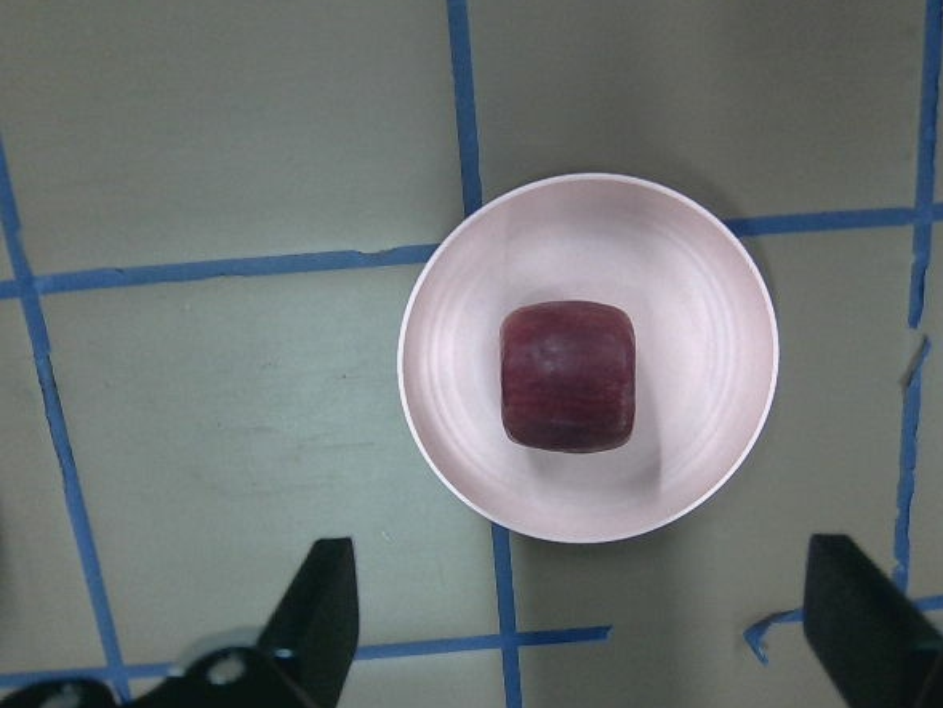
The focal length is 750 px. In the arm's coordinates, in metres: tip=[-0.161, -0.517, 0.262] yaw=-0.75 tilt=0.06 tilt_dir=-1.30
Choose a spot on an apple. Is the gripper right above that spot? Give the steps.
Apple: pixel (567, 349)
Where the gripper would land: (540, 367)
Offset right in the image ≈ 0.012 m
Offset up in the image ≈ 0.007 m
Image right, in the arm's axes = (cos(yaw), sin(yaw)) = (cos(-0.75), sin(-0.75)) = (0.732, -0.682)
Image up, in the arm's axes = (-sin(yaw), cos(yaw)) = (0.682, 0.732)
Move = offset right × image right + offset up × image up = 0.012 × (0.732, -0.682) + 0.007 × (0.682, 0.732) = (0.014, -0.003) m
Target = tip + move = (-0.161, -0.517) + (0.014, -0.003) = (-0.147, -0.520) m
Distance to move = √(0.014² + (-0.003)²) = 0.014 m
Lined up (within 0.02 m)? 0.014 < 0.02, so yes
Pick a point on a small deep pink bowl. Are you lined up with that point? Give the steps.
Small deep pink bowl: pixel (617, 241)
Where the gripper would land: (540, 367)
Offset right in the image ≈ 0.044 m
Offset up in the image ≈ 0.051 m
Image right, in the arm's axes = (cos(yaw), sin(yaw)) = (cos(-0.75), sin(-0.75)) = (0.732, -0.682)
Image up, in the arm's axes = (-sin(yaw), cos(yaw)) = (0.682, 0.732)
Move = offset right × image right + offset up × image up = 0.044 × (0.732, -0.682) + 0.051 × (0.682, 0.732) = (0.067, 0.007) m
Target = tip + move = (-0.161, -0.517) + (0.067, 0.007) = (-0.094, -0.510) m
Distance to move = √(0.067² + 0.007²) = 0.067 m
Lined up (within 0.02 m)? 0.067 ≥ 0.02, so no
